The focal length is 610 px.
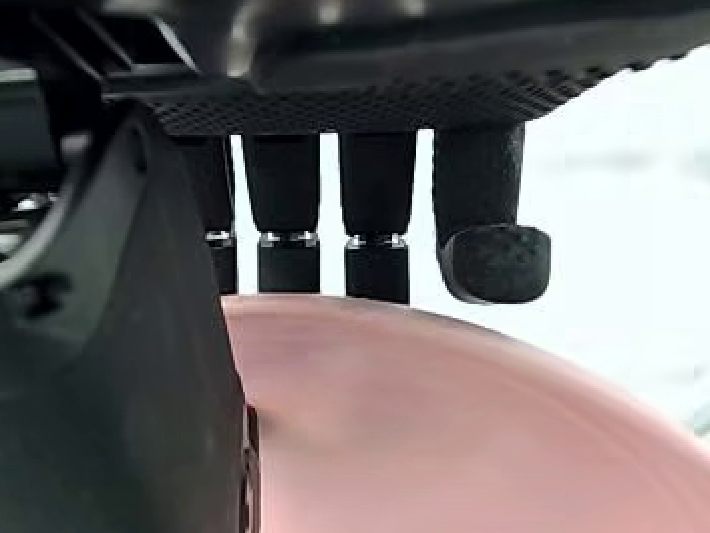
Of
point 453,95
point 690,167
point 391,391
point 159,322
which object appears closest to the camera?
point 159,322

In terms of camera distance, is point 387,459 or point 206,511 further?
point 387,459

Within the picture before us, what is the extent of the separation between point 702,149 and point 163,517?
314 mm

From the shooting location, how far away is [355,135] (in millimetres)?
127

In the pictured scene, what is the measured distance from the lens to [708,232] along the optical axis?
31.5 cm

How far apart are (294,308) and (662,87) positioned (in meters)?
0.258

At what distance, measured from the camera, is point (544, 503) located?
0.392ft

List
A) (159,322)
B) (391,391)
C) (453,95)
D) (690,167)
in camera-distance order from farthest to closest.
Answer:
(690,167)
(391,391)
(453,95)
(159,322)

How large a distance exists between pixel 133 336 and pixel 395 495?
3.93 inches

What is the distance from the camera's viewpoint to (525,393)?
0.103m

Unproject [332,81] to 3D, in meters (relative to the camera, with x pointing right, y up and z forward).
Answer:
(-0.002, 0.018, 0.062)

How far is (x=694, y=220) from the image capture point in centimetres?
31.5

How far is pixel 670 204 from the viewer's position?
1.038 ft

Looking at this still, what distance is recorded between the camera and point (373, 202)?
0.134 m

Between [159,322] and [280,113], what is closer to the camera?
[159,322]

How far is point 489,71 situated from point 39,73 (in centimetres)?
4.0

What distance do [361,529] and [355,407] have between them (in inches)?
1.51

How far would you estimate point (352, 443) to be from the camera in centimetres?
13.2

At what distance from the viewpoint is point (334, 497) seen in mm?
143

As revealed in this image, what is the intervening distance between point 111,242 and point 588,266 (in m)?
0.325

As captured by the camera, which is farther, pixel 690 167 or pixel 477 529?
pixel 690 167

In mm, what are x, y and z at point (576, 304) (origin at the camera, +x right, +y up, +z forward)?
(123, -22, 350)

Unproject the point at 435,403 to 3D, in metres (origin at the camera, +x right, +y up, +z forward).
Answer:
(0.015, -0.026, 0.116)
